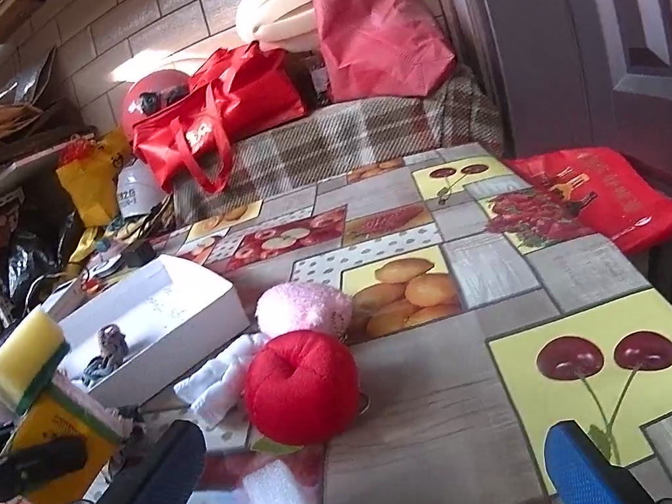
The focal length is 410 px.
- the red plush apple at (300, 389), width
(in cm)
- 6.2 centimetres.
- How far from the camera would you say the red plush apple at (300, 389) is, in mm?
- 201 millimetres.
